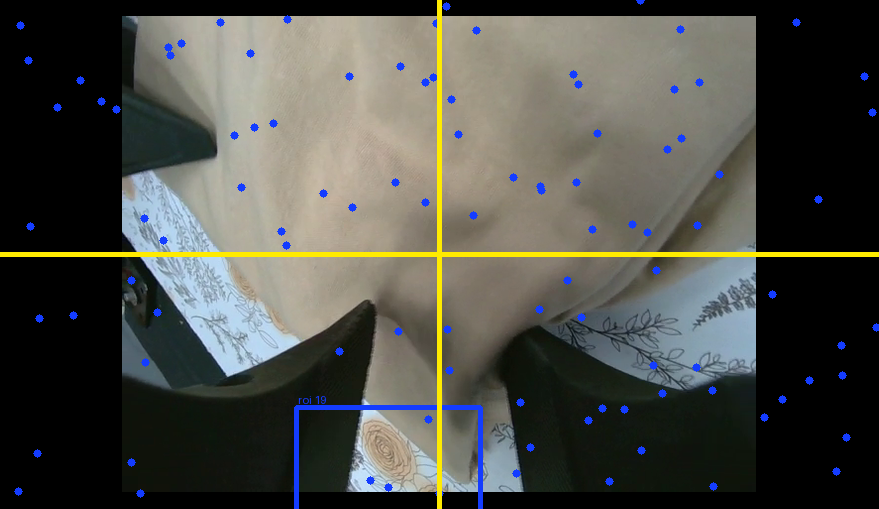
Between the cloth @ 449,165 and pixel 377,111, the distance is 3.1cm.
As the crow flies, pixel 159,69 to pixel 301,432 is 19.6cm.
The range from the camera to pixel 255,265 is 17.9cm.
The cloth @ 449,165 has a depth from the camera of 12.0cm.
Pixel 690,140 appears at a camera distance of 9.2cm.
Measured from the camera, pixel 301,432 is 6.9cm away.
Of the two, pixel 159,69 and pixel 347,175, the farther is pixel 159,69.
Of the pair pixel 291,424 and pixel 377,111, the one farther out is pixel 377,111.
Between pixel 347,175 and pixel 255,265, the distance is 7.3cm.
